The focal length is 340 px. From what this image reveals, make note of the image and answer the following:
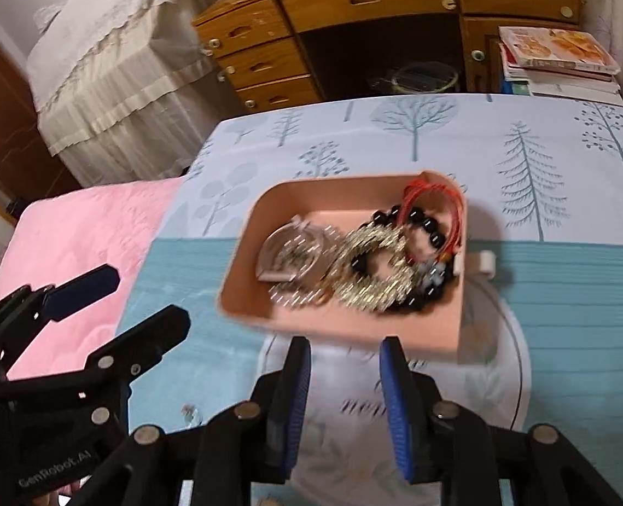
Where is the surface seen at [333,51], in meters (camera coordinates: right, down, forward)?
(0.065, -0.731, 1.057)

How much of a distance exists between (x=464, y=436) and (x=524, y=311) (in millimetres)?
178

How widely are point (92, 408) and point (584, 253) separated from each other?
0.31 metres

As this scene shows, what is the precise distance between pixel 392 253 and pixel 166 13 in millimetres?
1253

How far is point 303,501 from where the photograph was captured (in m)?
0.19

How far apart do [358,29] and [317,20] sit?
0.36m

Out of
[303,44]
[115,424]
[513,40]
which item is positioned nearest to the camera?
[115,424]

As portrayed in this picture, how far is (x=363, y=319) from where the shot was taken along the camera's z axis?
0.812ft

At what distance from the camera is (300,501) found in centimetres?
19.4

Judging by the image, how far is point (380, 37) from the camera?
1102 millimetres

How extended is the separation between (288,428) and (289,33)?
3.574 feet

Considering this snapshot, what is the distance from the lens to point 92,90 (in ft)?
3.84

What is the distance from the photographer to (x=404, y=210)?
0.848 ft

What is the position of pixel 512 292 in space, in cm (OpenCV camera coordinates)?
(14.6, 2.9, 21.1)

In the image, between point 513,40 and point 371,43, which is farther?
point 371,43

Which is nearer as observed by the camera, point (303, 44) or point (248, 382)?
point (248, 382)

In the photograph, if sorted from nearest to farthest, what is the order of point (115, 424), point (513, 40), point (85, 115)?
point (115, 424) < point (513, 40) < point (85, 115)

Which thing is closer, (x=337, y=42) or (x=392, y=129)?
(x=392, y=129)

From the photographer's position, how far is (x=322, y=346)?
249mm

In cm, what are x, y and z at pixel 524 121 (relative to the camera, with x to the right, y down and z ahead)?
(22.0, -14.1, 28.0)

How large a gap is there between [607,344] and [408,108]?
315mm

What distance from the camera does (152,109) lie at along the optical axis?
3.954ft

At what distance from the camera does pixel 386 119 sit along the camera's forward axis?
1.159 ft
